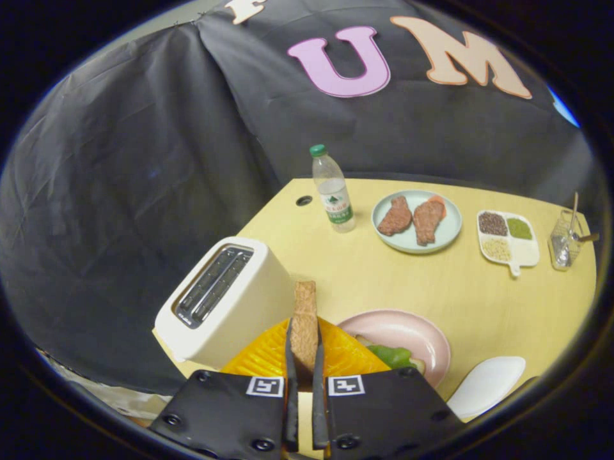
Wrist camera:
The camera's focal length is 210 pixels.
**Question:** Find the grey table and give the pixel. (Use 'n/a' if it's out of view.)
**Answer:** n/a

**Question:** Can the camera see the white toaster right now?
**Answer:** yes

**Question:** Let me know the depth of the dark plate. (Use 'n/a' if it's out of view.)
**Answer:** n/a

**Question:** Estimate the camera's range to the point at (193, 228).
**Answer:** Around 69.4 cm.

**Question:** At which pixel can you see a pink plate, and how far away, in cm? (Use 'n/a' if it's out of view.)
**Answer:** (403, 328), 25.4 cm

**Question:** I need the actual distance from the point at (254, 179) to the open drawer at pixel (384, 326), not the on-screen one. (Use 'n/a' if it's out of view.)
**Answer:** n/a

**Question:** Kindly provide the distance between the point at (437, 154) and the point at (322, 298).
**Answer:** Close to 54.3 cm.

